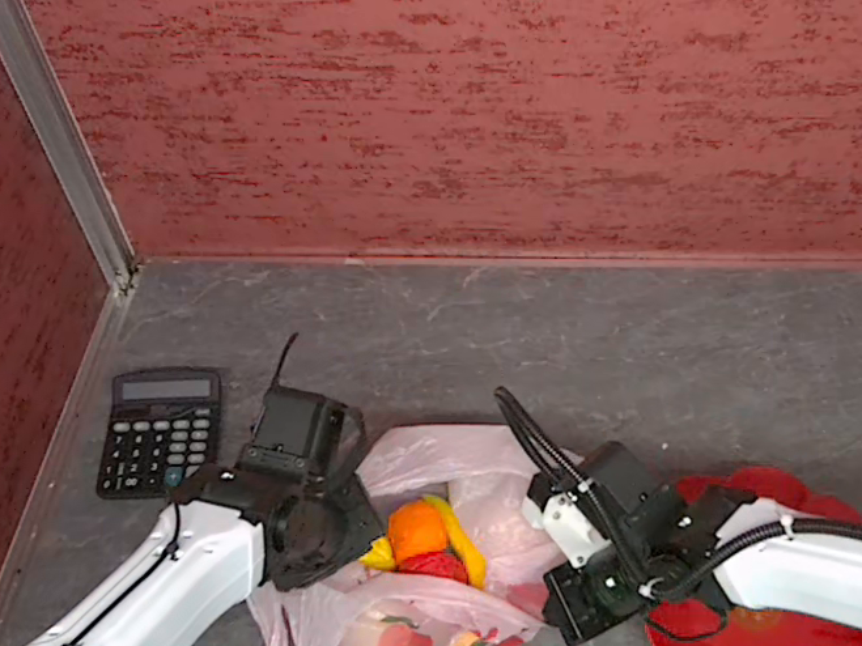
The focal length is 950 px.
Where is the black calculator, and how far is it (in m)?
(164, 429), 1.042 m
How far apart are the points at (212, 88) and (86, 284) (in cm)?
32.9
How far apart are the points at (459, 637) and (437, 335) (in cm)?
41.2
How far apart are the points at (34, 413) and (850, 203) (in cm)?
101.7
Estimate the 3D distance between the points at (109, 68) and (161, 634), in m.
0.76
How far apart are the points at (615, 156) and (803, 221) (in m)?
0.27
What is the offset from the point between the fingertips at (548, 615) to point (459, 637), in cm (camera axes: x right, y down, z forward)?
-8.3, 1.6, -1.8
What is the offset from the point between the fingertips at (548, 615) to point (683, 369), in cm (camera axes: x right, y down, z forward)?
16.6, -22.9, 24.1
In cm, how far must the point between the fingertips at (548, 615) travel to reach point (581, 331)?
39.7
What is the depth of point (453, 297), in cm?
121.2
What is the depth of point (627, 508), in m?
0.72
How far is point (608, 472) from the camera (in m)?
0.73
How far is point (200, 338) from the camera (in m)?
1.16
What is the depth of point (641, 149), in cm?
112.8
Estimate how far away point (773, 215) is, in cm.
121.0
